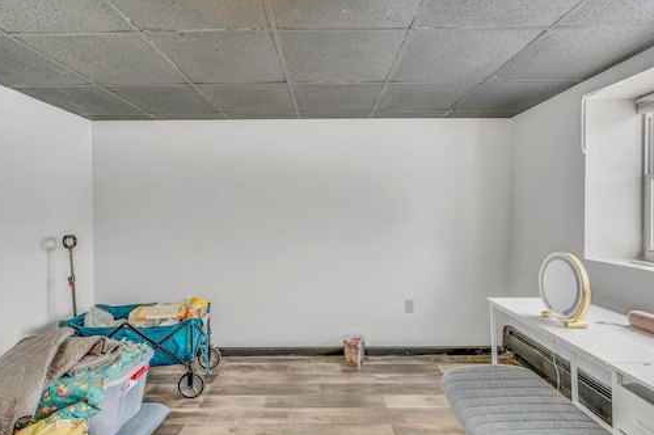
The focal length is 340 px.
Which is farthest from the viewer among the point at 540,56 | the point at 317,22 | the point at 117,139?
the point at 117,139

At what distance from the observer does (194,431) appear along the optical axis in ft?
6.62

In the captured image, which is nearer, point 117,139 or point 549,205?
point 549,205

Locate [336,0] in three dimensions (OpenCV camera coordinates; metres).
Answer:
(0.03, -0.86, 1.39)

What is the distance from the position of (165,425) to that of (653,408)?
7.74 feet

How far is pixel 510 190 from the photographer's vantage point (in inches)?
123

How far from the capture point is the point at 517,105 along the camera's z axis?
109 inches

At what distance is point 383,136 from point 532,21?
1596mm

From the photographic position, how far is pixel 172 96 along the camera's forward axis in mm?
2444

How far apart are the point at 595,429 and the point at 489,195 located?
214 centimetres

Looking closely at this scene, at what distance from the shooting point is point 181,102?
2589 millimetres

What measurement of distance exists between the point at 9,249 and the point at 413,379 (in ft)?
10.0

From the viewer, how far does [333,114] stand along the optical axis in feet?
9.72

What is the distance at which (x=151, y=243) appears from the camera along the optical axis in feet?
10.1

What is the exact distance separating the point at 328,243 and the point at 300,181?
2.01ft

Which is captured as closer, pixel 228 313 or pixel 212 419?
pixel 212 419

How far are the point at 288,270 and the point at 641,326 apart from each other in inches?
92.4

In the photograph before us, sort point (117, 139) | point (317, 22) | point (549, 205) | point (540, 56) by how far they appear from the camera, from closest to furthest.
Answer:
1. point (317, 22)
2. point (540, 56)
3. point (549, 205)
4. point (117, 139)

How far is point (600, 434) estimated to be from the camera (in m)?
1.25

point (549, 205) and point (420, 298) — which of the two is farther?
point (420, 298)

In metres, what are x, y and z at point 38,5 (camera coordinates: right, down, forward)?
(-1.18, -0.86, 1.39)

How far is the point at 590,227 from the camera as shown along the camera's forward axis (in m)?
2.22

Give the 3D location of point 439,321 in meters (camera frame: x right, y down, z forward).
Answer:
(1.02, 0.95, 3.12)
